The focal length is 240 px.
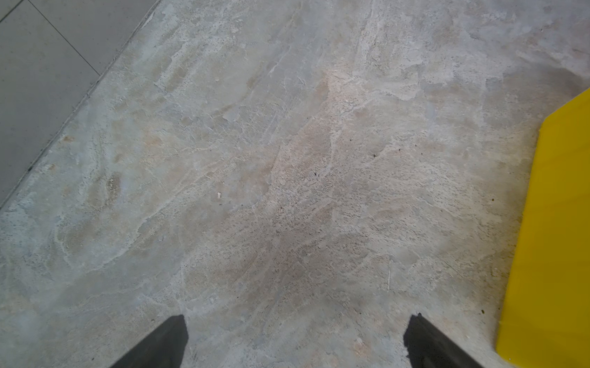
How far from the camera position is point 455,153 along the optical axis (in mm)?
219

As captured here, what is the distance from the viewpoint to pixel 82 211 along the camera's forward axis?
20.3 centimetres

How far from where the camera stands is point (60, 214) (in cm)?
20.2

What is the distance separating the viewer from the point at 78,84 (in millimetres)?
273

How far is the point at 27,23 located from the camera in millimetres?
225

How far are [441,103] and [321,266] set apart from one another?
19.6 cm

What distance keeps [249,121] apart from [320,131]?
0.231ft

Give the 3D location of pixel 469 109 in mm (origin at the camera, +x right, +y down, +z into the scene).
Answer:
(177, -71, 236)

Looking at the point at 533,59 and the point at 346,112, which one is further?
the point at 533,59

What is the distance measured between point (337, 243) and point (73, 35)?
1.118 feet

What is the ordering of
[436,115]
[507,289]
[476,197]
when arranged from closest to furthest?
[507,289]
[476,197]
[436,115]

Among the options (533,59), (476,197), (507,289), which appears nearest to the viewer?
(507,289)

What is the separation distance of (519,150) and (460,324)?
0.16 meters

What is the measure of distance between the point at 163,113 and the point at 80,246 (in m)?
0.13

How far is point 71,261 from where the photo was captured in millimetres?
189

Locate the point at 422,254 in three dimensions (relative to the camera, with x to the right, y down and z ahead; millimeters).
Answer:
(104, 54, 189)

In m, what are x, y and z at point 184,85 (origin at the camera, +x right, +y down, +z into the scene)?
(-0.115, -0.095, 0.248)

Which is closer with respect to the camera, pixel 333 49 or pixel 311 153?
pixel 311 153

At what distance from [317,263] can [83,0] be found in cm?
35.2

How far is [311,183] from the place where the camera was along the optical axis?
8.28 inches

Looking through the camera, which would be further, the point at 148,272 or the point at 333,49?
the point at 333,49

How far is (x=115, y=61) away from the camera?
0.26 metres

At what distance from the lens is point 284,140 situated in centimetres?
22.5
